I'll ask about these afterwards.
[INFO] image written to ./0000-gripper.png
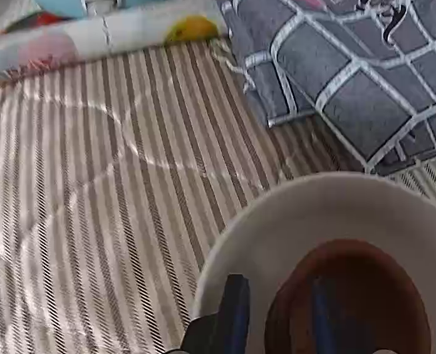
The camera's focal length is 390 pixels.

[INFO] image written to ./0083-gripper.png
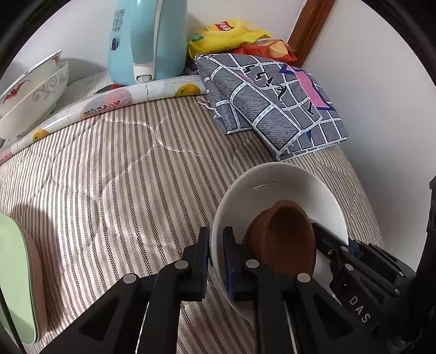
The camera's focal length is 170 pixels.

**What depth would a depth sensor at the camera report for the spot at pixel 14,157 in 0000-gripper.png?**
That's 219 mm.

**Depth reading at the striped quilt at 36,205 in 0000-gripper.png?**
202 mm, roughly.

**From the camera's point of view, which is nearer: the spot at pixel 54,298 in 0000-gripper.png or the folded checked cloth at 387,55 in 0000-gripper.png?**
the spot at pixel 54,298 in 0000-gripper.png

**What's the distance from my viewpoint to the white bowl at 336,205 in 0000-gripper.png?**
The depth is 153 mm.

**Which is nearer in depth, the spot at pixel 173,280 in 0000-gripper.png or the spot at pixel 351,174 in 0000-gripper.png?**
the spot at pixel 351,174 in 0000-gripper.png

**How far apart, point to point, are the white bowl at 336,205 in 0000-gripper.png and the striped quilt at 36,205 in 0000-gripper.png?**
It comes to 161 mm.

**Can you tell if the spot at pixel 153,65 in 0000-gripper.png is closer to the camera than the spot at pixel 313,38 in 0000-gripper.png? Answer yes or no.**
No.

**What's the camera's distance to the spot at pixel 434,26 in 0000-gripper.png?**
It's about 248 mm away.

